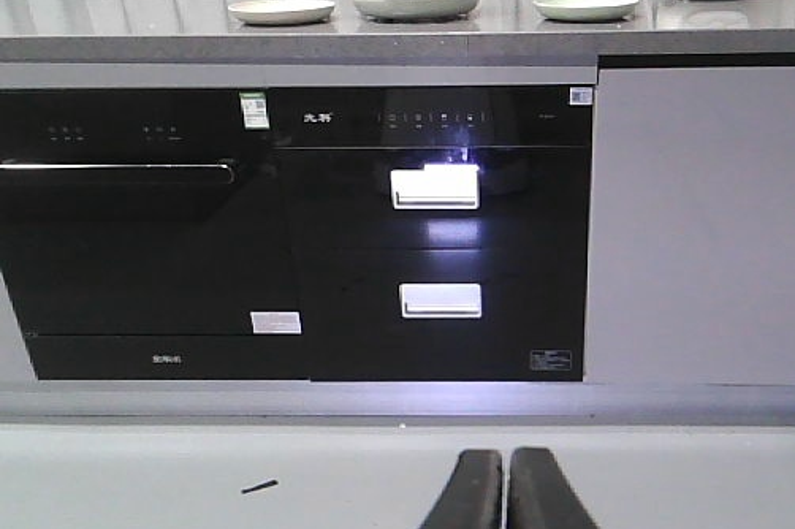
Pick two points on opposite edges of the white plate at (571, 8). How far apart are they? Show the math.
True size ≈ 17.5 cm
Endpoints: (537, 8), (634, 8)
Size in the image = 634 − 537 = 97 px
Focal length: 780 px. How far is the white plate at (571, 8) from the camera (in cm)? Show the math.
Depth = focal length × true size ÷ size in the image = 780 × 17.5 ÷ 97 = 140.7 cm
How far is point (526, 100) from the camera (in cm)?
139.7
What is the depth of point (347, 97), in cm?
140.1
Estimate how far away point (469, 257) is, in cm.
154.4
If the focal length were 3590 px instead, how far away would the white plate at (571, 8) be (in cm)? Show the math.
Depth = focal length × true size ÷ size in the image = 3590 × 17.5 ÷ 97 = 647.7 cm
